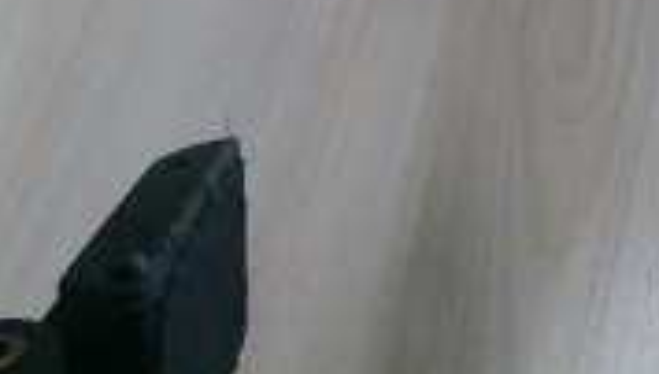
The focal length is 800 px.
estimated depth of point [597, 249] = 18 cm
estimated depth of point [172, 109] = 20 cm
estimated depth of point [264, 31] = 21 cm
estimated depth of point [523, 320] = 17 cm
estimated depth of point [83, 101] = 20 cm
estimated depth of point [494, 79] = 20 cm
